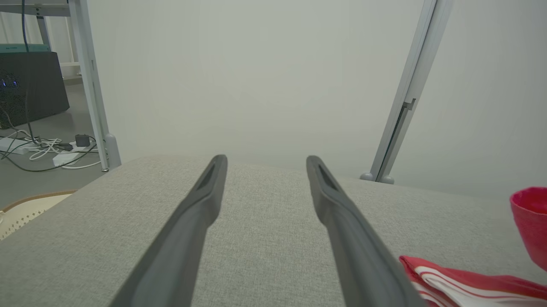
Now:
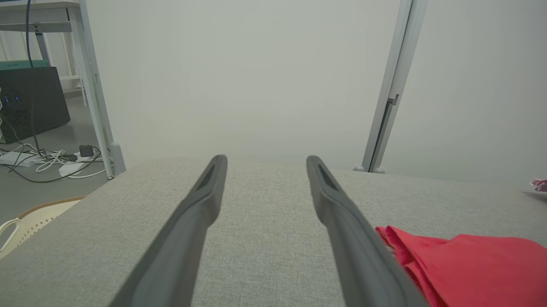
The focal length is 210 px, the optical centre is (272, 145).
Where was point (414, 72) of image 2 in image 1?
[433, 76]
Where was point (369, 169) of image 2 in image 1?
[377, 176]
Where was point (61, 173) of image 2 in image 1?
[55, 162]
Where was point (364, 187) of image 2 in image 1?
[380, 202]
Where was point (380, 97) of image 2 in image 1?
[395, 100]
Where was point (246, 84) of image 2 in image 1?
[252, 79]
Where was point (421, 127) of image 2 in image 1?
[436, 135]
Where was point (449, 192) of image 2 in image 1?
[473, 212]
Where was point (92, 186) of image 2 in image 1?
[85, 178]
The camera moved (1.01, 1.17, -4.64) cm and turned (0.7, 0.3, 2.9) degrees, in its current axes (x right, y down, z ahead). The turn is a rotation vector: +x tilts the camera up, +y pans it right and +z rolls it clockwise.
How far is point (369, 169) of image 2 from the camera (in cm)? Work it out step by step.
Same point in image 1: (377, 176)
Lens distortion: small
Without the rotation = (377, 176) rotated by (-0.7, -0.3, -2.9) degrees = (377, 173)
Disparity in x = 377 − 369 = 8 px, too small to triangulate
Estimated depth ≈ 78.6 cm
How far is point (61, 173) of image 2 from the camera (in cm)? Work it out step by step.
Same point in image 1: (55, 162)
Lens distortion: too large to triangulate
Estimated depth ≈ 107.7 cm
